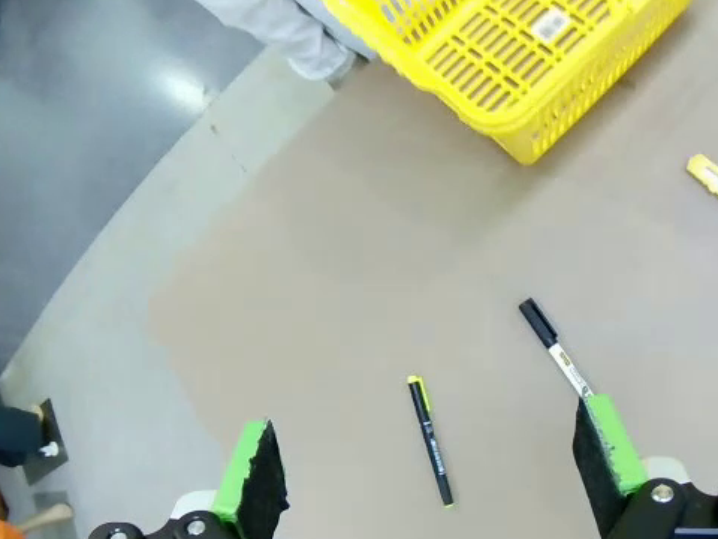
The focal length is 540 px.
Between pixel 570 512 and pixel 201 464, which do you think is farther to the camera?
pixel 201 464

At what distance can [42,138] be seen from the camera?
236.1 centimetres

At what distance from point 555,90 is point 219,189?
5.462 feet

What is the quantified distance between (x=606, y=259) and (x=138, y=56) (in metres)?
2.290

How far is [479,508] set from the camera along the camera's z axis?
483mm

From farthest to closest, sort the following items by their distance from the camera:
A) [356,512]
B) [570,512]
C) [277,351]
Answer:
[277,351], [356,512], [570,512]

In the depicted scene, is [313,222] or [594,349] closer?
[594,349]

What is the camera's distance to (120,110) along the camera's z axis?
2.135 m

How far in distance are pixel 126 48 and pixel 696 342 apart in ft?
8.247

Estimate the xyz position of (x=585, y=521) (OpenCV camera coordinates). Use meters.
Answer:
(0.212, 0.240, 0.442)

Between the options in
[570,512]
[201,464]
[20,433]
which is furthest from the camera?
[20,433]

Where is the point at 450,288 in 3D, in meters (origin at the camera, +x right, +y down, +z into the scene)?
(0.092, 0.019, 0.533)

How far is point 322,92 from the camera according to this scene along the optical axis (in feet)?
5.914

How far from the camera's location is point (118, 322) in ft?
6.366

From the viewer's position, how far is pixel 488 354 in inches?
19.99

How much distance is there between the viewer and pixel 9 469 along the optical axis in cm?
213.6

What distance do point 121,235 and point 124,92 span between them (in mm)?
660

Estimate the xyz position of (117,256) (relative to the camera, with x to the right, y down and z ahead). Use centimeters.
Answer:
(-96.0, -5.3, 200.3)

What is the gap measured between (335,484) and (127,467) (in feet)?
5.309

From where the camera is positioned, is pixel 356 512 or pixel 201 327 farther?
pixel 201 327

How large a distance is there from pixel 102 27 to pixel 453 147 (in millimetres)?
2513

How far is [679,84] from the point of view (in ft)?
1.544

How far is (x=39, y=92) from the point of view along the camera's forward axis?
8.094 feet
